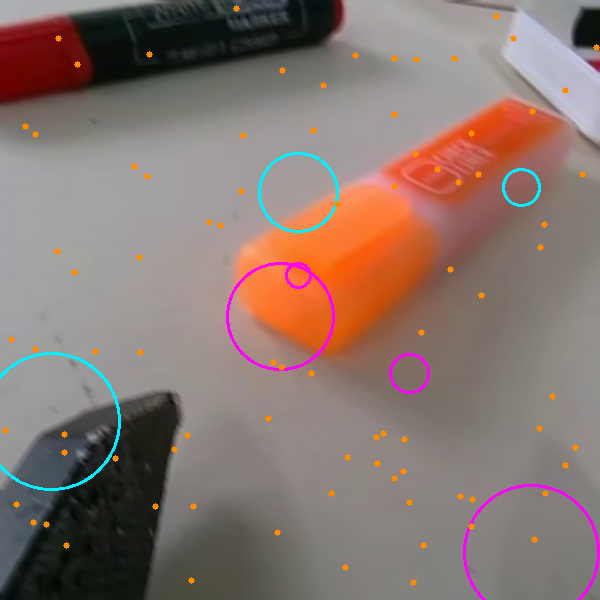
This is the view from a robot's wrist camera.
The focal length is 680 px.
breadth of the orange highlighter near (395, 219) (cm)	2.5
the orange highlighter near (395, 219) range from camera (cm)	14.0
